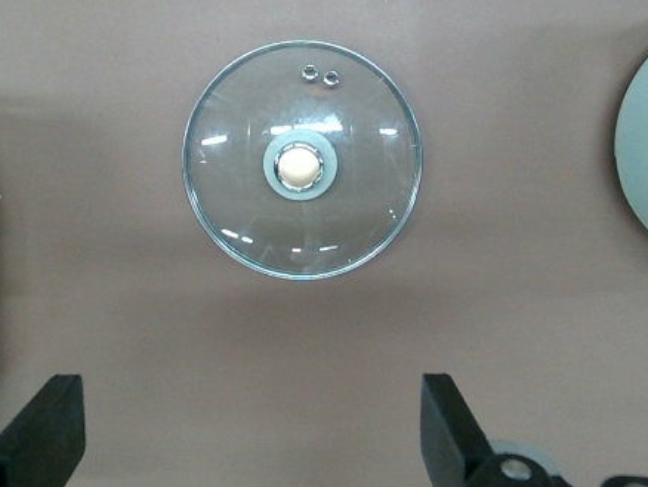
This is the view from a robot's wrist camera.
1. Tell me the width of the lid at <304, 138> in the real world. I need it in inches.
9.3 inches
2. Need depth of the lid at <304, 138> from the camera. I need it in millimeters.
538 millimeters
